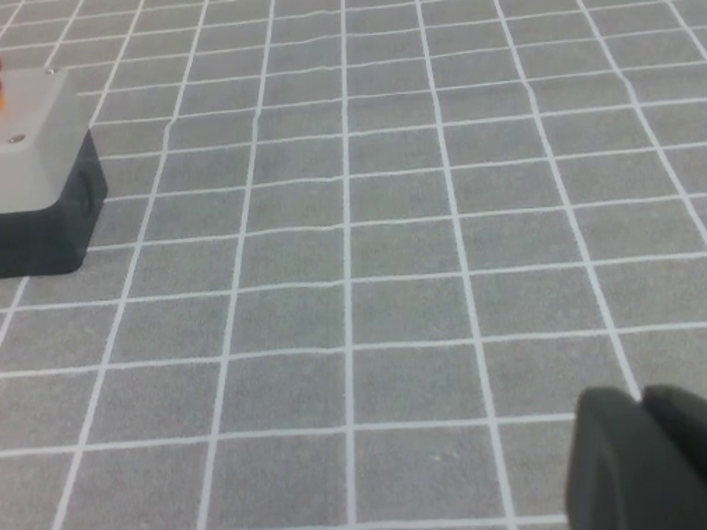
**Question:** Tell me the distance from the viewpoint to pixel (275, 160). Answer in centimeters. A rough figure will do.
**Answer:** 43

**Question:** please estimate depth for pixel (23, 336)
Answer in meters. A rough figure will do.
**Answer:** 0.34

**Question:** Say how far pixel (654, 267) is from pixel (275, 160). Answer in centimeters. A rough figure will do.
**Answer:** 19

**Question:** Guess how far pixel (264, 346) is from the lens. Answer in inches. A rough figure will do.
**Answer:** 13

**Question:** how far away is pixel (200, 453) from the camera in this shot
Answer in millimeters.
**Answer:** 287

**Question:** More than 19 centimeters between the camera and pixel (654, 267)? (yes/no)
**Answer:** yes

